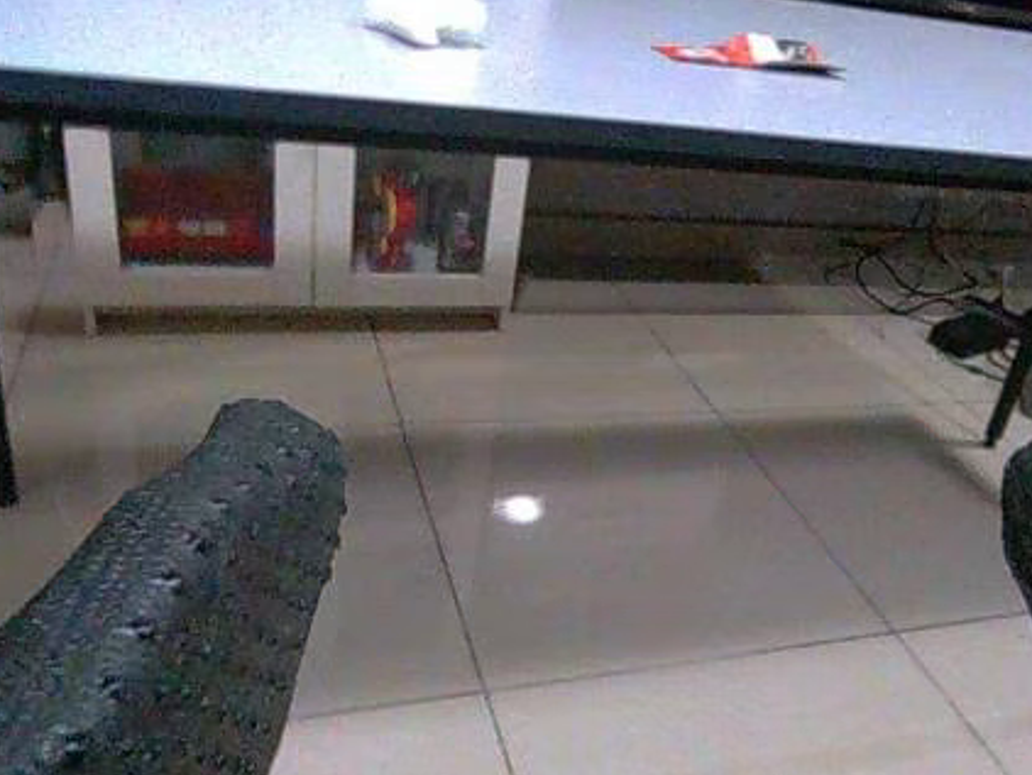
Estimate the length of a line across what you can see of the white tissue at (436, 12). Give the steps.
Physical span ≈ 7.6 cm
Edges: (365, 12), (485, 12)
Span in pixels = 485 − 365 = 120 px
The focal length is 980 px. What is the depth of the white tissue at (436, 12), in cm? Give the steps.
Depth = focal length × physical span / span in pixels = 980 × 7.6 / 120 = 62.1 cm
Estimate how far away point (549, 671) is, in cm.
105.9
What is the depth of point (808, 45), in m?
0.807
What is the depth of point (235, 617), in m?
0.078
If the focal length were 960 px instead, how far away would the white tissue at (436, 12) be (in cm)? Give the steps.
Depth = focal length × physical span / span in pixels = 960 × 7.6 / 120 = 60.8 cm
